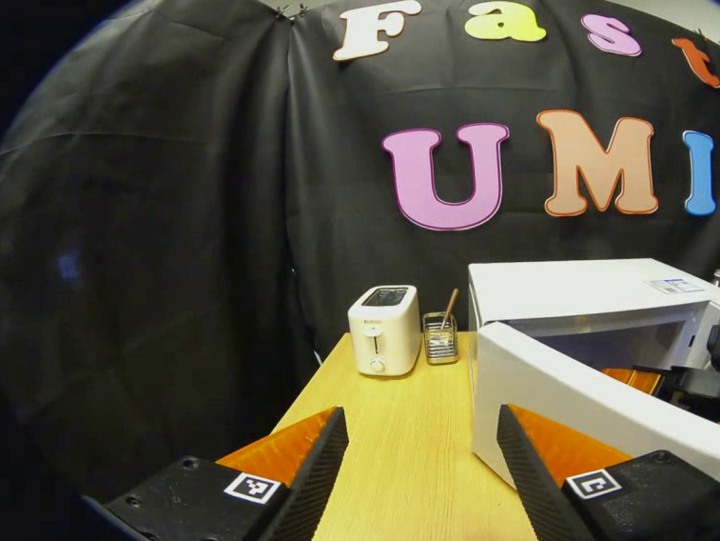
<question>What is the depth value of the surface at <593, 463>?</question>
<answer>~0.064 m</answer>
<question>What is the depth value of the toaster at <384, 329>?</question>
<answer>~0.535 m</answer>
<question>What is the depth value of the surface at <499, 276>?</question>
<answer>~0.401 m</answer>
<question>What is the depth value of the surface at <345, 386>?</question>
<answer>~0.552 m</answer>
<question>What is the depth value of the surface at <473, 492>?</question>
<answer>~0.262 m</answer>
